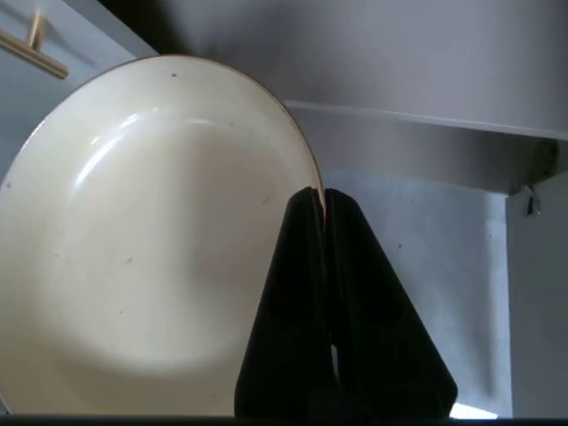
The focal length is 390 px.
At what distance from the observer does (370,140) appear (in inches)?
26.76

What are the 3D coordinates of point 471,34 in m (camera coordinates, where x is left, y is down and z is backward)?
(-0.189, -0.180, -0.386)

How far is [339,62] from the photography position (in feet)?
1.375

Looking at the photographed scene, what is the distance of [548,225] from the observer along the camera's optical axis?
46.9 cm

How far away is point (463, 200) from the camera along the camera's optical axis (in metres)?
0.737

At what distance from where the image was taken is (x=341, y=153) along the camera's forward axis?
0.693m

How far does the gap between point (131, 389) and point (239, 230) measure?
0.079 metres

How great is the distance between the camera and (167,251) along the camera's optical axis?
17.4 cm

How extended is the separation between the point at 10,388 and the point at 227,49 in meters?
0.401

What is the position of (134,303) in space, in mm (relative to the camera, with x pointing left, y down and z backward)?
(66, 40, -173)

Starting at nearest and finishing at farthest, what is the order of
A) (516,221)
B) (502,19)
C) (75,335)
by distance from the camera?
(75,335), (502,19), (516,221)

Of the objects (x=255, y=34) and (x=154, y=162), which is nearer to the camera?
(x=154, y=162)

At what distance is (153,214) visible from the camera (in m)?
0.176

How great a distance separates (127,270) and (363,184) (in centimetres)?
66.0

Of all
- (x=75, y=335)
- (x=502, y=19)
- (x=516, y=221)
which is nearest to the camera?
(x=75, y=335)

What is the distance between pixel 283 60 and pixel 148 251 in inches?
12.85

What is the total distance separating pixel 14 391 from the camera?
0.147 metres

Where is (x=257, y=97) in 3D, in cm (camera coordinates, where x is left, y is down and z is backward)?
(1.0, -4.5, -15.1)

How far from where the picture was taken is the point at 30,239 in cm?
17.2

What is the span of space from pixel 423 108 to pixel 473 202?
16.28 inches

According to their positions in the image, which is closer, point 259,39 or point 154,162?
point 154,162

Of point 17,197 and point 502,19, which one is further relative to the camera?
point 502,19

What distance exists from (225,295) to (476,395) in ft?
2.447
